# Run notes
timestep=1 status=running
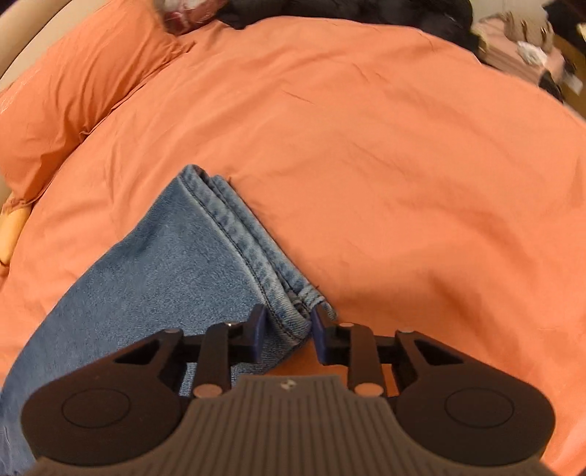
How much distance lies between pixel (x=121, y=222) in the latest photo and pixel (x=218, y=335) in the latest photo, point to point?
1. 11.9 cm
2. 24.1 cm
2
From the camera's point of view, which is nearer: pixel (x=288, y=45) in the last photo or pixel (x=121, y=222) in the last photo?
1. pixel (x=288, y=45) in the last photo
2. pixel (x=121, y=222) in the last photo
2
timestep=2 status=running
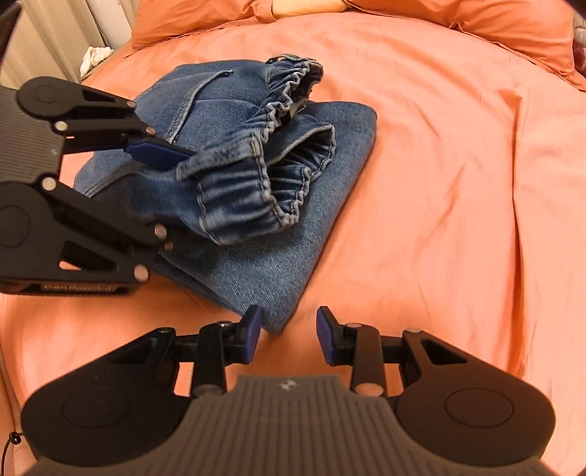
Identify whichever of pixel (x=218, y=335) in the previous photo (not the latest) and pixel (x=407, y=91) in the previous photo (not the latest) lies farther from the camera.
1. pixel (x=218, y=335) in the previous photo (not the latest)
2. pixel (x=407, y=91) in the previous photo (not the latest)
2
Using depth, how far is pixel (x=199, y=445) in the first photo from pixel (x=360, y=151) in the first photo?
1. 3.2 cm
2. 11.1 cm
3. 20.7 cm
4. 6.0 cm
3
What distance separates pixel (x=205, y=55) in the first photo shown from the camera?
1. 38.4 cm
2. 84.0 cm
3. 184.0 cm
1
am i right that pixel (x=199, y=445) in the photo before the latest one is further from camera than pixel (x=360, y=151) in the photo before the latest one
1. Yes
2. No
2
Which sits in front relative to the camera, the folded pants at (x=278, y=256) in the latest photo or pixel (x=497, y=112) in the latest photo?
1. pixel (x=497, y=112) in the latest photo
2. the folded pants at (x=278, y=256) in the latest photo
2
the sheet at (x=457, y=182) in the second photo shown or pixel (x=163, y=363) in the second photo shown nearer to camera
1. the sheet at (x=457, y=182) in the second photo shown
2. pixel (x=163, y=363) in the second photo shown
2
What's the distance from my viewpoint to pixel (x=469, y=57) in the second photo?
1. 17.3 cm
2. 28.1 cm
2
